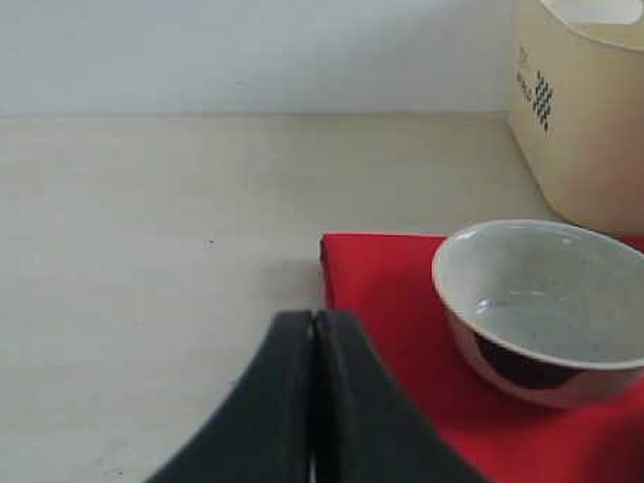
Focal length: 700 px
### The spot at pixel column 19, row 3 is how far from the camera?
23.1 inches

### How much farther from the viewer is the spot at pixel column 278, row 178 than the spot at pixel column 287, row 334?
18.0 inches

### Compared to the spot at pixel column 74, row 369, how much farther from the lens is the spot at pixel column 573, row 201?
4.7 inches

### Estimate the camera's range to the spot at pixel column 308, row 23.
24.0 inches

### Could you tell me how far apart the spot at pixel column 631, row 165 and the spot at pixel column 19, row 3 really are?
19.9 inches

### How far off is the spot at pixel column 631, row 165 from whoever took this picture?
18.6 inches

